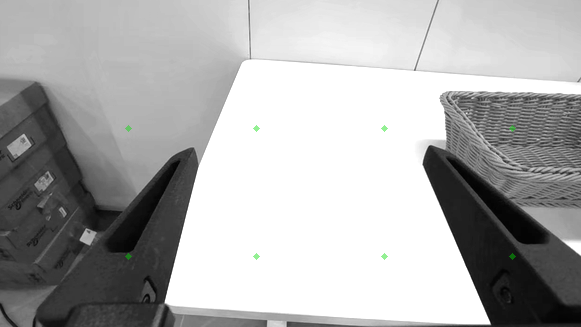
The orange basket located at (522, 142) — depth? Approx. 48.6 centimetres.
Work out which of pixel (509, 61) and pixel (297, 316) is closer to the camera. Pixel (297, 316).
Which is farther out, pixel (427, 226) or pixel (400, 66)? Pixel (400, 66).
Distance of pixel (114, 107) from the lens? Approx. 84.3 centimetres.
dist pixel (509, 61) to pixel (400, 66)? Approx. 25.6 centimetres.
